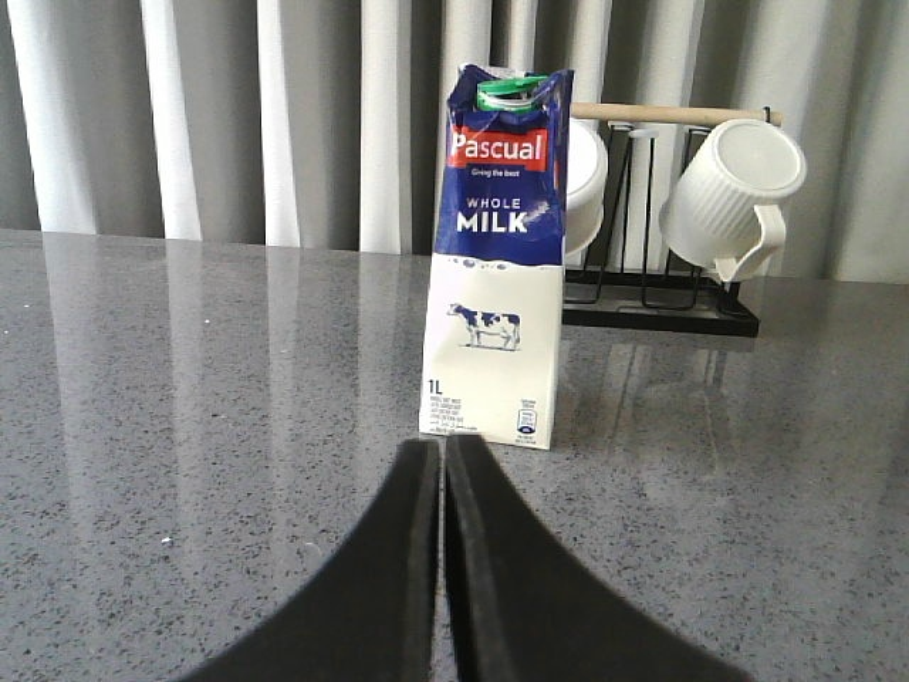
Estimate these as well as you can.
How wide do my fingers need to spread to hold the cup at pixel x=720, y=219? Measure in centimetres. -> 8.4cm
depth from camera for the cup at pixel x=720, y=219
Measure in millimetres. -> 530mm
